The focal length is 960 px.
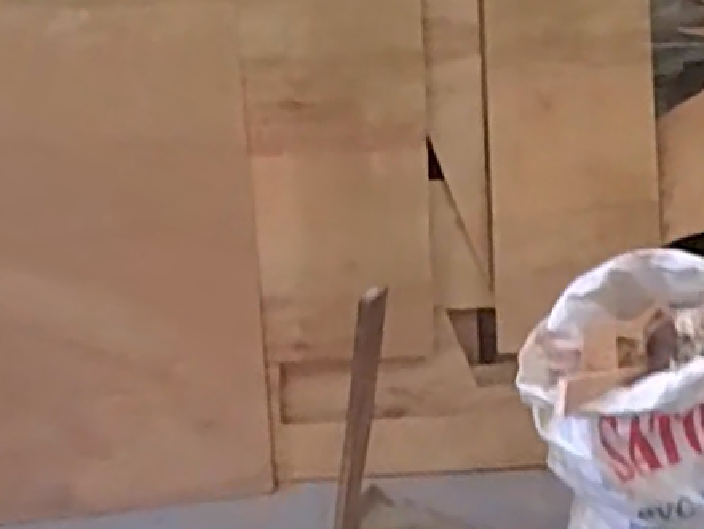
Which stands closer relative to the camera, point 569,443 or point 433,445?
point 569,443

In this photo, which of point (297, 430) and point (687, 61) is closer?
point (297, 430)

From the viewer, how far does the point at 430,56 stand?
2.065 meters

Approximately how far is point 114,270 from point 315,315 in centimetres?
45.9

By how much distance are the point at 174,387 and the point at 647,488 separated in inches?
40.64

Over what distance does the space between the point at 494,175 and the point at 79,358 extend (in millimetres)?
977

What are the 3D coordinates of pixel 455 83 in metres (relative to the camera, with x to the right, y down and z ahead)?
(0.224, -0.388, 2.058)

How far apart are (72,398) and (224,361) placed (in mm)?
344

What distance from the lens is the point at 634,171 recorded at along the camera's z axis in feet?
6.759

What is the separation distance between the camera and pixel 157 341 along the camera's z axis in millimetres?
2097

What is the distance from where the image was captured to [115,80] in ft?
6.821

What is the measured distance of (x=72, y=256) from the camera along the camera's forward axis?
2141 millimetres

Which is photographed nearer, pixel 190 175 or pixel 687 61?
pixel 190 175

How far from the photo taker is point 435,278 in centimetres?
208.4

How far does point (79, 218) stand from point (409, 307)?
2.441ft

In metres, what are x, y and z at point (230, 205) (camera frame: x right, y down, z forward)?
(-0.255, -0.125, 2.070)

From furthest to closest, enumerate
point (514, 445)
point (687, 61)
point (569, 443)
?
1. point (687, 61)
2. point (514, 445)
3. point (569, 443)

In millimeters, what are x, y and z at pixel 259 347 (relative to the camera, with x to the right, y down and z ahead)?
(-191, 173, 2029)

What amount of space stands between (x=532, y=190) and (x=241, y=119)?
639 mm

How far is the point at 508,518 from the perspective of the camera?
187.9cm

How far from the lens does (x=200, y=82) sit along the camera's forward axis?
81.44 inches

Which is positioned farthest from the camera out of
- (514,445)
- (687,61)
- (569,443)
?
(687,61)

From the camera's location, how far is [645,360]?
4.940 ft
